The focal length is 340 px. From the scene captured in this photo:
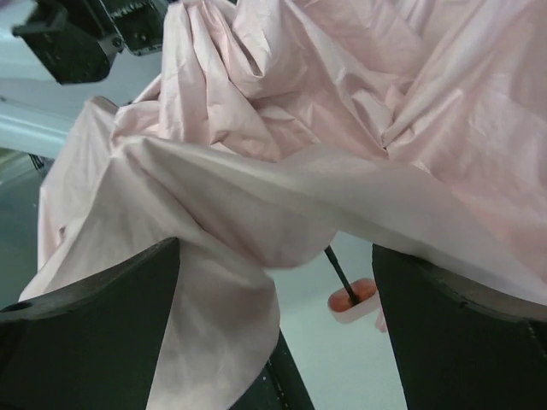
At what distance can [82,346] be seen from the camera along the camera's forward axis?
0.076 metres

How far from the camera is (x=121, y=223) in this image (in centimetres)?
13.9

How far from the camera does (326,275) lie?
1.583 ft

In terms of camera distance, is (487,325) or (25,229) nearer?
(487,325)

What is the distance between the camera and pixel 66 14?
0.913ft

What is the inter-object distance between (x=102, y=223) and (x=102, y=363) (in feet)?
0.223

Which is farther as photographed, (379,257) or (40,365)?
(379,257)

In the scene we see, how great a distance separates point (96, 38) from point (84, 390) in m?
0.305

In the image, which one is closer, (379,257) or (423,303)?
(423,303)

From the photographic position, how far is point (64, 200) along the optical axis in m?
0.188

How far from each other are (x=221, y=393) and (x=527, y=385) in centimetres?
13.1

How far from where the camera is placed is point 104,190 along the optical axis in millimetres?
133

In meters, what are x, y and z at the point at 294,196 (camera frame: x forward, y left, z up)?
(0.120, -0.007, 0.003)

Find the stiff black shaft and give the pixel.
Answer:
[339,272]

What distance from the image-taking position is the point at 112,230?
0.458 feet

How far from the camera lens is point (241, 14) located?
0.154m

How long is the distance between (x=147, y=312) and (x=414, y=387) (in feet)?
0.295

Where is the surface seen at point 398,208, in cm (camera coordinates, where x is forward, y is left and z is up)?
(11.5, -4.3, -0.2)
